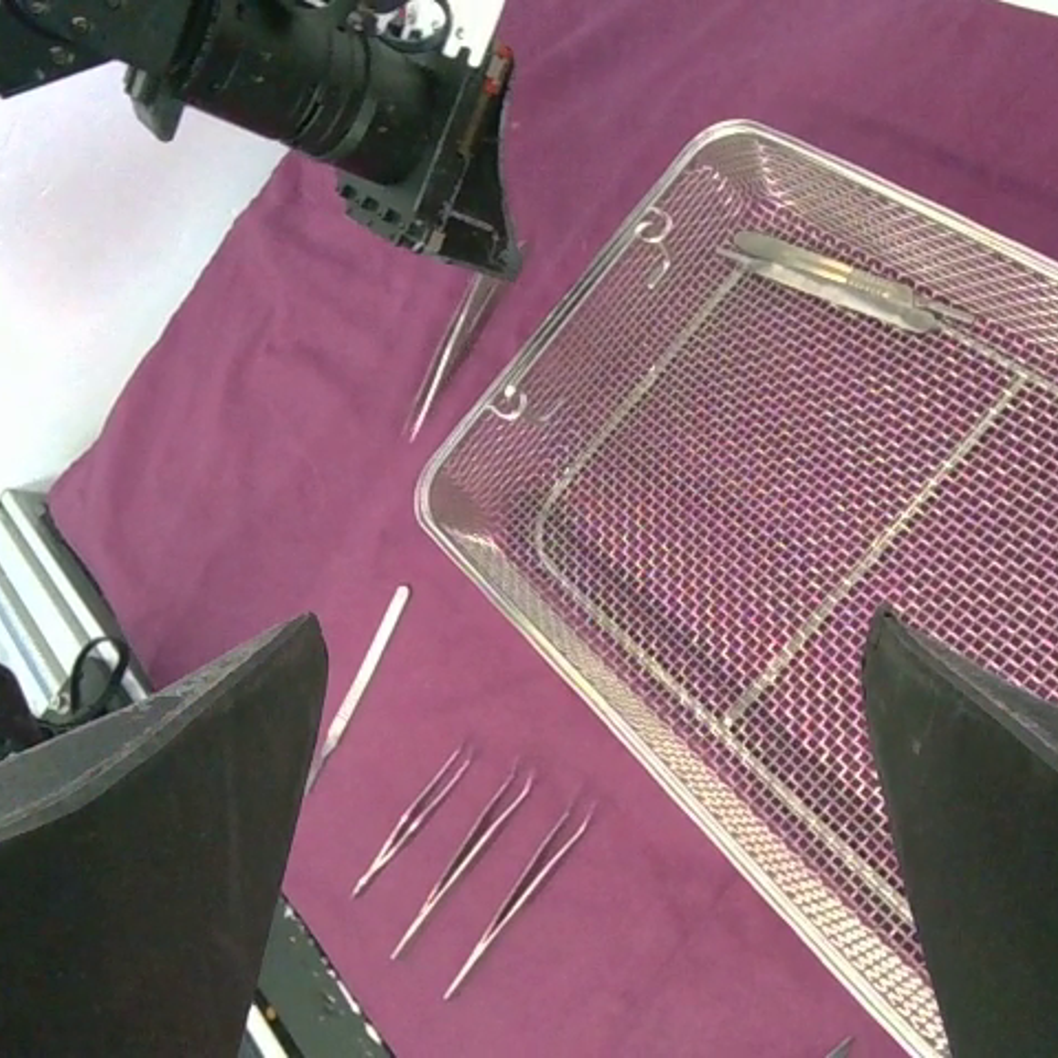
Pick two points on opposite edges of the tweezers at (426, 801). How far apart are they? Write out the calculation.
Physical size ~ 9.5 cm
Endpoints: (352, 892), (469, 751)
Apparent size = sqrt((469 - 352)**2 + (892 - 751)**2) = 183 px
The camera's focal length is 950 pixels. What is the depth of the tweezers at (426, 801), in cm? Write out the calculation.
Depth = focal length * physical size / apparent size = 950 * 9.5 / 183 = 49.3 cm
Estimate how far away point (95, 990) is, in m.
0.080
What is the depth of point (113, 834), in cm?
8.3
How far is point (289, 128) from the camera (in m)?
0.386
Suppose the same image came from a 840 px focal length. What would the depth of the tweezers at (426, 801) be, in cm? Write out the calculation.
Depth = focal length * physical size / apparent size = 840 * 9.5 / 183 = 43.6 cm
